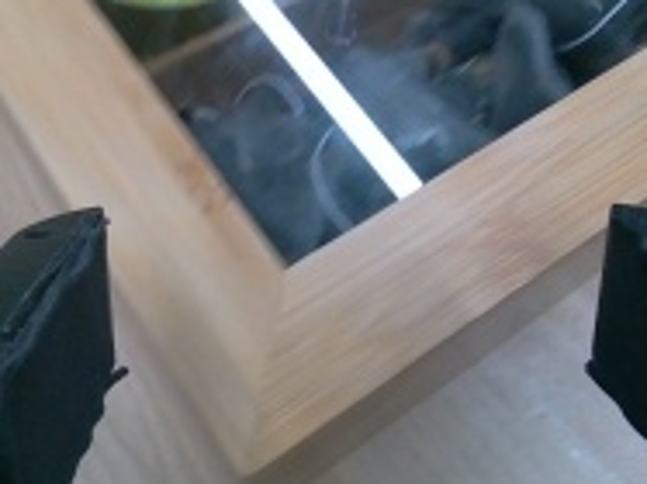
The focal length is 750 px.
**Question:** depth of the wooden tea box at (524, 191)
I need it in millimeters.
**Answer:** roughly 146 millimeters

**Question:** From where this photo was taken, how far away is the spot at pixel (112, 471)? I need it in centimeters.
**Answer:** roughly 18.8 centimeters

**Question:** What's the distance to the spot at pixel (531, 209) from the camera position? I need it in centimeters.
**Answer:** roughly 14.4 centimeters

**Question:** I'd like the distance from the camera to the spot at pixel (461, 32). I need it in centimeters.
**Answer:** roughly 19.1 centimeters

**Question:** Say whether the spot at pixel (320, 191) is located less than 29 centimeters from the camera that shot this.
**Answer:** yes

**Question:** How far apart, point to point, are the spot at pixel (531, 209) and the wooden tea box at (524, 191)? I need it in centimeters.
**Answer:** roughly 0.4 centimeters

